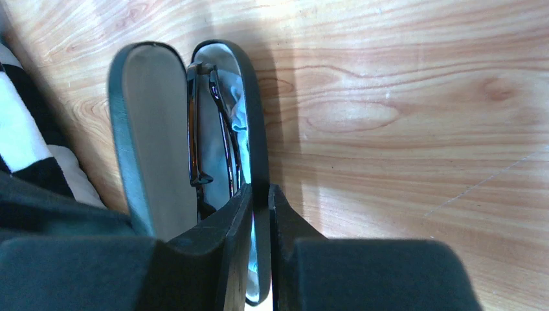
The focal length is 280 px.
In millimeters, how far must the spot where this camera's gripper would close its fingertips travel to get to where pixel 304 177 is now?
25

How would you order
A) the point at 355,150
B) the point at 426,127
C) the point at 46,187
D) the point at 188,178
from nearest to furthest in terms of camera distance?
the point at 426,127
the point at 355,150
the point at 188,178
the point at 46,187

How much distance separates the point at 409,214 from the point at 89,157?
0.418 meters

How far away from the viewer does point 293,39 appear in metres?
0.129

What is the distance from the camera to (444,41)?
94 mm

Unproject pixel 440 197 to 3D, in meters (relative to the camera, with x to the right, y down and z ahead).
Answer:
(0.068, 0.017, 0.111)

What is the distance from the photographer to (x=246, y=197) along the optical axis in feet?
0.395

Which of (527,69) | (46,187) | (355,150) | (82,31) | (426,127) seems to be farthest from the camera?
(46,187)

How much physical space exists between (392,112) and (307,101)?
4.0 cm

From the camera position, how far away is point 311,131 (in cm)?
14.0

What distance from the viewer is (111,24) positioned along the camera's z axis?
23.1 centimetres

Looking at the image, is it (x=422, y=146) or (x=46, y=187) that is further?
(x=46, y=187)

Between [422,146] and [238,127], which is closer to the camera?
[422,146]

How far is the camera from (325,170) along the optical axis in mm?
143

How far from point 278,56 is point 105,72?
21.1cm

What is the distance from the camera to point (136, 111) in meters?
0.120

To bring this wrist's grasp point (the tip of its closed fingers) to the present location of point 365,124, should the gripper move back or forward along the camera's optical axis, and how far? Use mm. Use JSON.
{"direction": "back", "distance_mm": 28}

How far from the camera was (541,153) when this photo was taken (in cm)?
8.8

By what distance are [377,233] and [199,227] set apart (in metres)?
0.091

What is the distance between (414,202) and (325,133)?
4.9 cm

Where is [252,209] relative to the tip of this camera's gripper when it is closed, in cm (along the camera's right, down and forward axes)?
(-0.3, 0.7, -1.8)

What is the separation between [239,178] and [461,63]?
110 millimetres

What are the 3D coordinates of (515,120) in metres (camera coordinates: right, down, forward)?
(0.079, -0.011, 0.089)

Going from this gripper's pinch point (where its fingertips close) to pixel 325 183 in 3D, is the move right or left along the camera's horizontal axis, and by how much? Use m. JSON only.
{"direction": "right", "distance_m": 0.034}

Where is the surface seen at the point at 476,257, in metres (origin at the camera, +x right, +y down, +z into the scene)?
(0.082, 0.042, 0.110)

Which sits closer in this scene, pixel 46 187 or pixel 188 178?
pixel 188 178

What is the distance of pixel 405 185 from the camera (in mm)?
119
